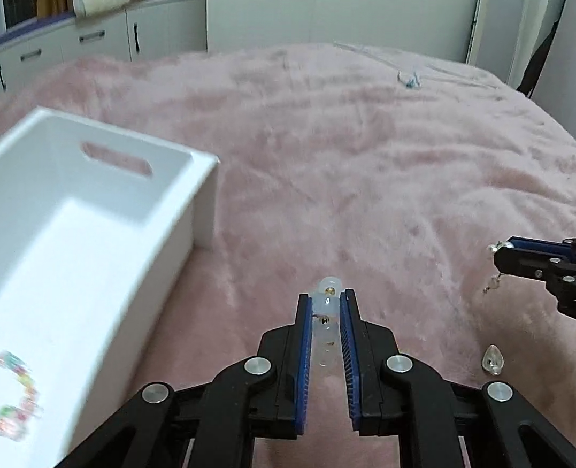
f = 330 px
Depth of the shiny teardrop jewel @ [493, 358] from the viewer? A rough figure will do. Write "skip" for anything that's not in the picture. 9 in.
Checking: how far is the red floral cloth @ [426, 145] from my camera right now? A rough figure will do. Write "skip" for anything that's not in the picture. skip
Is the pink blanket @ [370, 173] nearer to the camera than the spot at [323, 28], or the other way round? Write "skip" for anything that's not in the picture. The pink blanket @ [370, 173].
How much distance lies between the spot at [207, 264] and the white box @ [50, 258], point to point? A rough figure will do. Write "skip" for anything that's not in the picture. 6 in.
